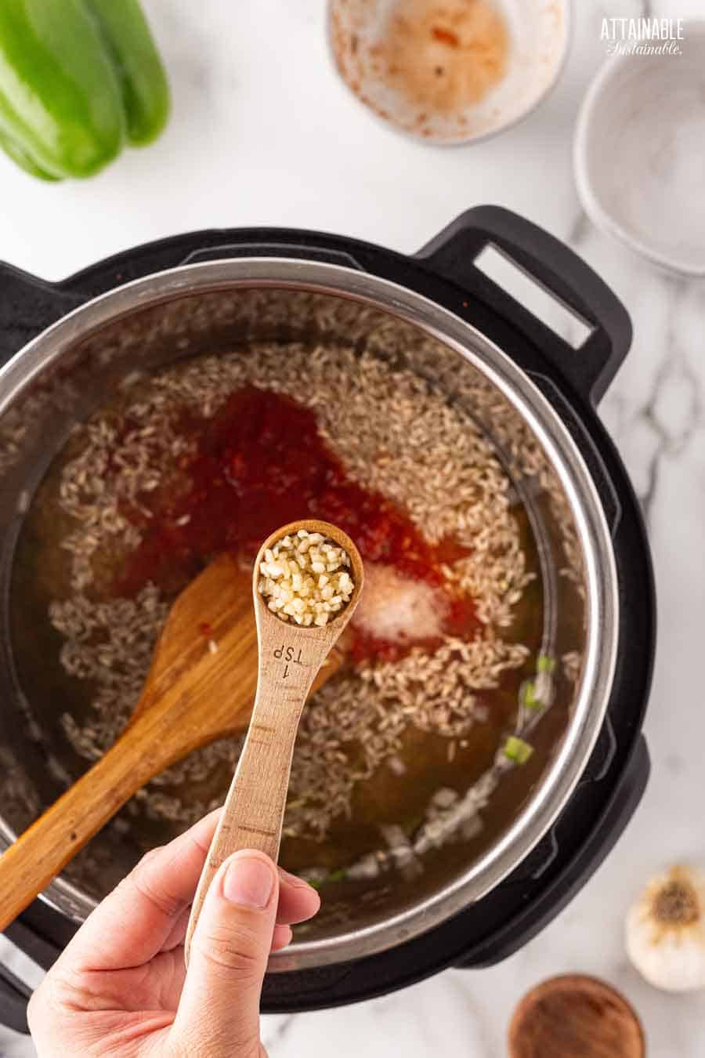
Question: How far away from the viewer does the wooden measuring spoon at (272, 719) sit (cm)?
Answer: 47.2 cm

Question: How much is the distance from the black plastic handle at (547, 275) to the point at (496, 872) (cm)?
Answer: 19.3 cm

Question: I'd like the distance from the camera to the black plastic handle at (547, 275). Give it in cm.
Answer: 52.4 cm

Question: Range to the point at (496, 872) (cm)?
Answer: 52.5 cm

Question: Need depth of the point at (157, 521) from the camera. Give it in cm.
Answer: 59.0 cm

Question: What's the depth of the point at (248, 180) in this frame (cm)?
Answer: 58.7 cm

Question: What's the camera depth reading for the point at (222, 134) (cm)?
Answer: 58.8 cm

